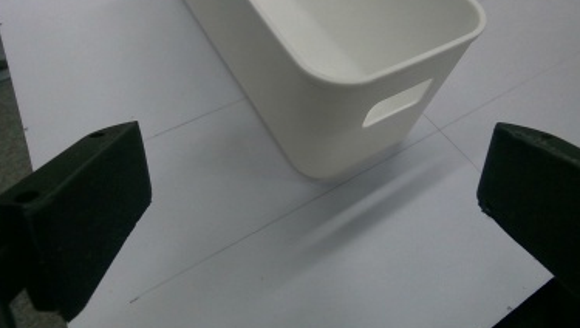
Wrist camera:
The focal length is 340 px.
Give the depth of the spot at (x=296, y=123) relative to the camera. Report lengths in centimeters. About 17.1 centimetres.
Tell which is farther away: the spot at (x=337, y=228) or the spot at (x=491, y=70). The spot at (x=491, y=70).
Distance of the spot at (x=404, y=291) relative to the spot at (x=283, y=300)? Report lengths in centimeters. About 6.6 centimetres.
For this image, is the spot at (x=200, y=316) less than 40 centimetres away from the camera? Yes.
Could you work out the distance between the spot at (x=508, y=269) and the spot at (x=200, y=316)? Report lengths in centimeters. About 17.2 centimetres.
